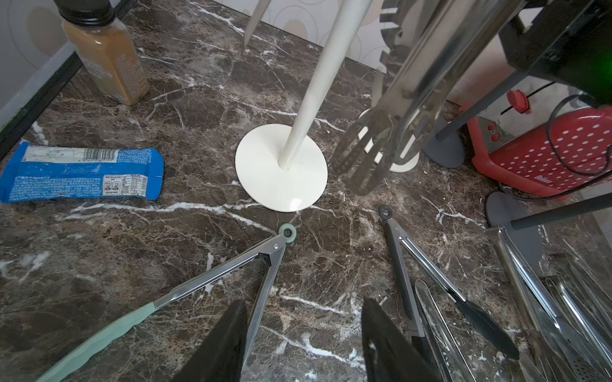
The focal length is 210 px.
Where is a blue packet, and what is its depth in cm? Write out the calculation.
Pixel: (82, 175)
Edge pixels: (81, 147), (81, 198)
Apparent size = 198 - 147 = 51 px
True size: about 5.4 cm
Depth = focal length * true size / apparent size = 210 * 5.4 / 51 = 22.2 cm
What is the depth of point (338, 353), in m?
0.245
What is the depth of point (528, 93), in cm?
39.4
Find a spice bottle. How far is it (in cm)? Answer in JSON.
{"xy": [105, 56], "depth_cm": 22.8}
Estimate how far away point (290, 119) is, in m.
0.364
